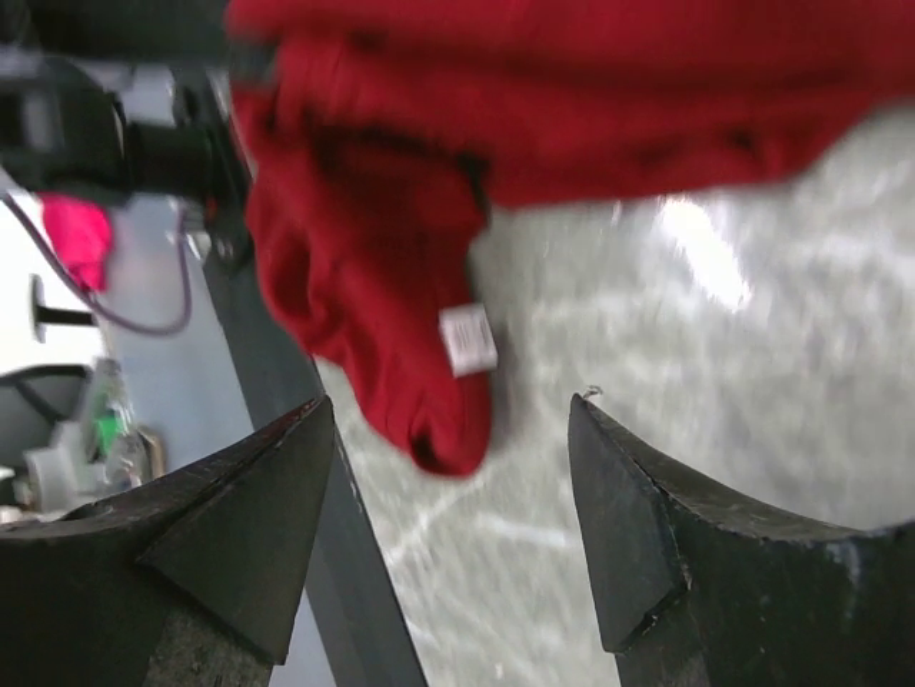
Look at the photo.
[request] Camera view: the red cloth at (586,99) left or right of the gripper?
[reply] right
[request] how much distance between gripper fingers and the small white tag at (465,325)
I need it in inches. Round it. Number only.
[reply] 5
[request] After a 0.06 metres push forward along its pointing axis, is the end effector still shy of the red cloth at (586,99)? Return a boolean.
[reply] true
